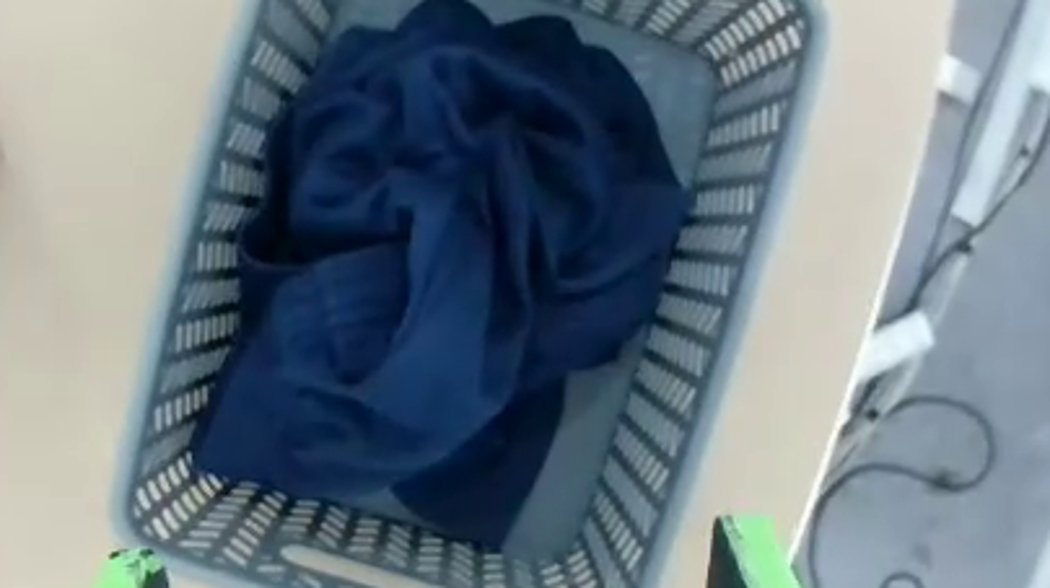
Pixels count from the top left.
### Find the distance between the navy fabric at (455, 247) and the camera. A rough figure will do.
Around 38 centimetres.

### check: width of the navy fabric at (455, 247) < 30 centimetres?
yep

